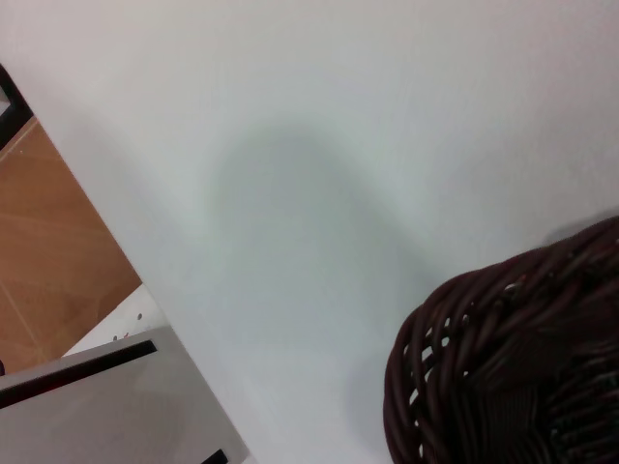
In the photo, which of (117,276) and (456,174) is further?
(117,276)

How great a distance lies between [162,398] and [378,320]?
0.432 metres

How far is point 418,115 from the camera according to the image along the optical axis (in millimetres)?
241

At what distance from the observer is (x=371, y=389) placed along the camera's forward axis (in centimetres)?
25.2

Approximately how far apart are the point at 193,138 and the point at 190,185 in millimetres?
22

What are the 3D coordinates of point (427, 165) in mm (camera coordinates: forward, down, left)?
(240, -28, -46)

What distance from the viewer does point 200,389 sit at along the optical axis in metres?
0.669

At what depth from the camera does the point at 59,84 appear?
0.300 m

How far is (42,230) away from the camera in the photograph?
4.248ft

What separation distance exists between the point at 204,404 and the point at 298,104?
1.578 feet

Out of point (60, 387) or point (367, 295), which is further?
point (60, 387)

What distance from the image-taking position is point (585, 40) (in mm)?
219

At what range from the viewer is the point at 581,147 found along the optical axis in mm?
221

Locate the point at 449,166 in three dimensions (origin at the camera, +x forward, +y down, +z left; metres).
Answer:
(0.237, -0.027, -0.054)

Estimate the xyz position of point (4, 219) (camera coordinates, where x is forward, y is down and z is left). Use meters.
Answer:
(1.330, -0.030, 0.701)

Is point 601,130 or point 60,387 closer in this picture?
point 601,130

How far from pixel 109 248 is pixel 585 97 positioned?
1148mm

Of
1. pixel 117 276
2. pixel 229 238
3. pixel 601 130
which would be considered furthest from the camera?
pixel 117 276

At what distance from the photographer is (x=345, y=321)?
25.5 centimetres

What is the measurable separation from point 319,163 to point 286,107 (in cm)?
2.9

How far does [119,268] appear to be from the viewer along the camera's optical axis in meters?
1.227

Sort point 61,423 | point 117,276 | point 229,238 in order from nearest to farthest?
point 229,238 → point 61,423 → point 117,276

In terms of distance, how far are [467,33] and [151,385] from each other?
51.2cm
